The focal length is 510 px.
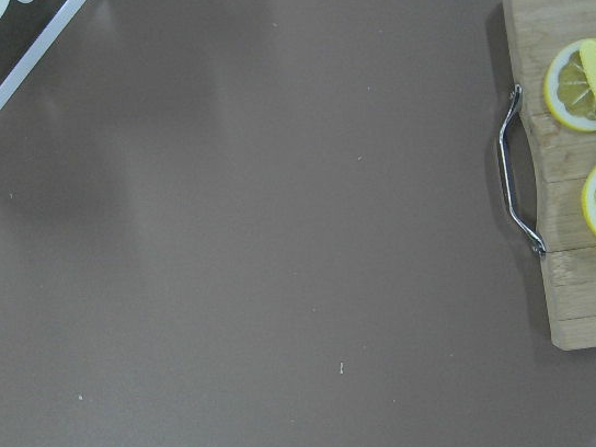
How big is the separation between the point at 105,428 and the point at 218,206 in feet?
0.592

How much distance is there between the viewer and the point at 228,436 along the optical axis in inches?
14.11

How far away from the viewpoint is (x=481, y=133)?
13.79 inches

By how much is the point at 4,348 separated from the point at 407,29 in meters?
0.367

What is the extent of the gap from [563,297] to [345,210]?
15.2 cm

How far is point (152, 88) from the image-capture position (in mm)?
365

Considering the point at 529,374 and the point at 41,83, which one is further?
the point at 41,83

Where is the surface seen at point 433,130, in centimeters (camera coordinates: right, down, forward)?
(9.3, -6.4, 35.2)

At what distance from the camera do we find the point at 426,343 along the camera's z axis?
351 mm

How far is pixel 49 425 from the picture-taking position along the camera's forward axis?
14.42 inches

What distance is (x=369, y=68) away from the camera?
35.6 cm

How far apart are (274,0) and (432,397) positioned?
11.70 inches

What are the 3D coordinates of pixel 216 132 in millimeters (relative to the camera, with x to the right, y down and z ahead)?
(-58, -65, 362)

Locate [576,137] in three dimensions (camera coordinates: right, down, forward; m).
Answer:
(0.180, -0.055, 0.330)

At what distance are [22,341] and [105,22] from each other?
23.8 cm

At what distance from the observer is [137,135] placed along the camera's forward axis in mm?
365

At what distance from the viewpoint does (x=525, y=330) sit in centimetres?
34.7

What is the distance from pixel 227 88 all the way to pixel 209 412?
230mm

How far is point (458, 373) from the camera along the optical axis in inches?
13.74
